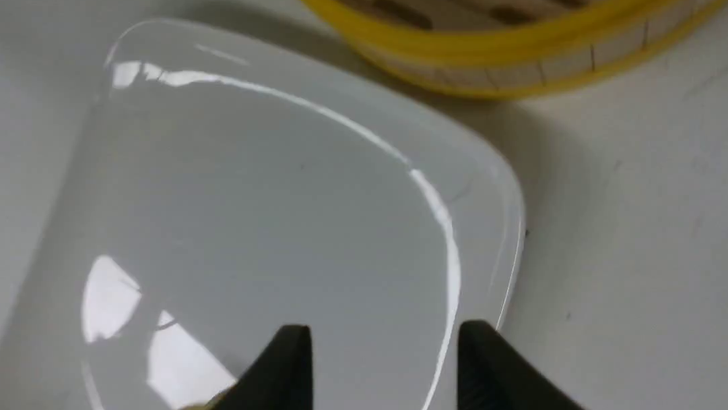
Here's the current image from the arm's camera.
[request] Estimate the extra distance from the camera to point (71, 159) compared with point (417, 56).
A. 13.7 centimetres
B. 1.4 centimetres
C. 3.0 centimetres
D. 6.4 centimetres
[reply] A
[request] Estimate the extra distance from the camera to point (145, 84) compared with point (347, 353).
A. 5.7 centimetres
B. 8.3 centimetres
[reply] A
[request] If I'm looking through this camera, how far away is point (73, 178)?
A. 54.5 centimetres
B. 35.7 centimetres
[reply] B
